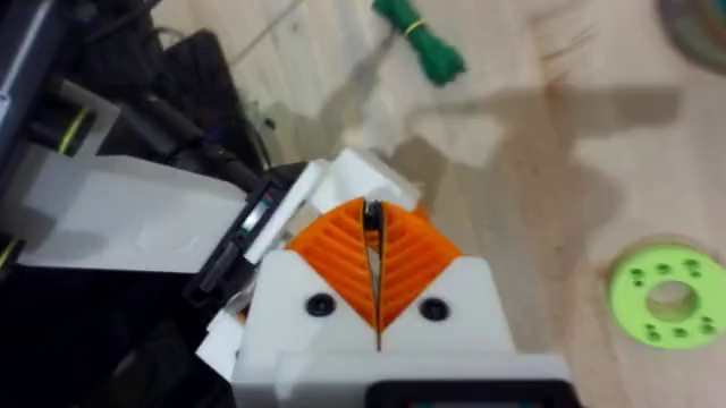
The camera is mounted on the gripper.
1. Which sits further from the lens, point x=146, y=194 or point x=705, y=368?
Point x=705, y=368 is further.
2. what is distance of the green vegetable near x=420, y=40 to the camera
Measure in cm.
It's roughly 35.0cm from the lens.
3. From where this photo was taken, how far away is point x=670, y=57, in cm?
It's roughly 32.1cm from the lens.
4. Compute the depth of point x=402, y=74 in camera coordinates. Measure in cm.
38.5cm, roughly.
5. How much further from the camera does point x=275, y=108 appear to be than point x=581, y=241, in cm?
I'd say 6.4cm.
